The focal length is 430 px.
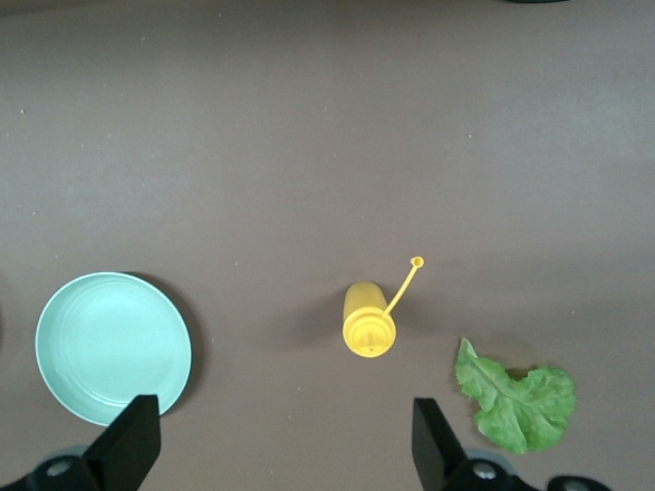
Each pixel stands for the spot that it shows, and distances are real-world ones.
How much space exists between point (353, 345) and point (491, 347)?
233mm

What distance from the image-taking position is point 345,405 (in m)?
0.545

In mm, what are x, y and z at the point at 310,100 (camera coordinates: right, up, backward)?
(-20, 170, -510)

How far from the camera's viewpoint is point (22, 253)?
0.541 metres

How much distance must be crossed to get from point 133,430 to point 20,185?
539 millimetres

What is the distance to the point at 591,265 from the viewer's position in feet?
1.694

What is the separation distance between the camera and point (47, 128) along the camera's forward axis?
1.721 feet

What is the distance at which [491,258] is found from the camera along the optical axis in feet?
1.706

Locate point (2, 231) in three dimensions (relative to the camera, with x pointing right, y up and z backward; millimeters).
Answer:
(-416, 18, -539)

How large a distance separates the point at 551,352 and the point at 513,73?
33.5 centimetres

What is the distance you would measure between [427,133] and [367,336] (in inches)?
10.26

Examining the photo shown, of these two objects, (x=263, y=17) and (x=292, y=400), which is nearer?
(x=263, y=17)

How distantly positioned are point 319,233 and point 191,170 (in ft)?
0.572

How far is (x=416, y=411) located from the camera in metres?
0.142

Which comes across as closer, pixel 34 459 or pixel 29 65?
pixel 29 65

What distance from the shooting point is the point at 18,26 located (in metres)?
0.514

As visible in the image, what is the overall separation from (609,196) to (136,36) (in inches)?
23.25

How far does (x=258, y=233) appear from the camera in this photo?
0.527 meters

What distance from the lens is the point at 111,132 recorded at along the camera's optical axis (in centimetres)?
52.2

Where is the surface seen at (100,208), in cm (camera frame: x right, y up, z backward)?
(-28.3, 4.7, -53.1)
